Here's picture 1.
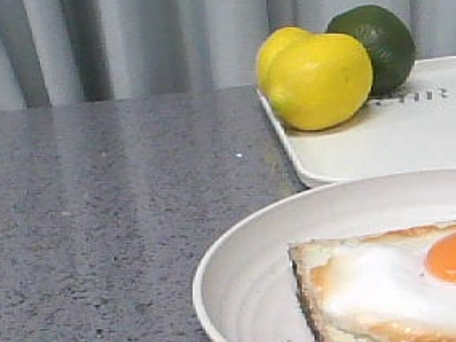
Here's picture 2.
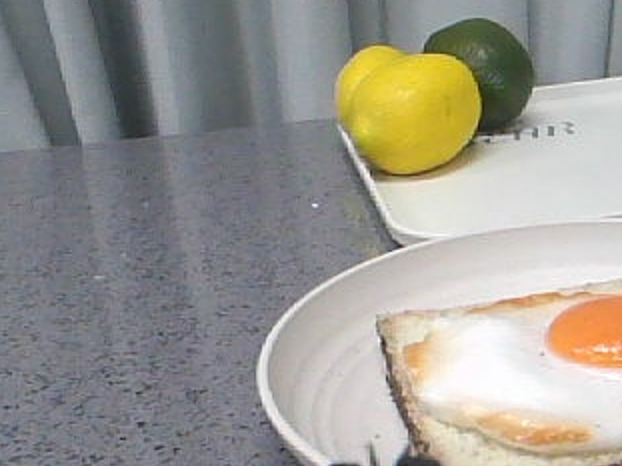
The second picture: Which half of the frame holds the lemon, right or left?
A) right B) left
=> A)
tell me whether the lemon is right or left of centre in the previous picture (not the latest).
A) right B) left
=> A)
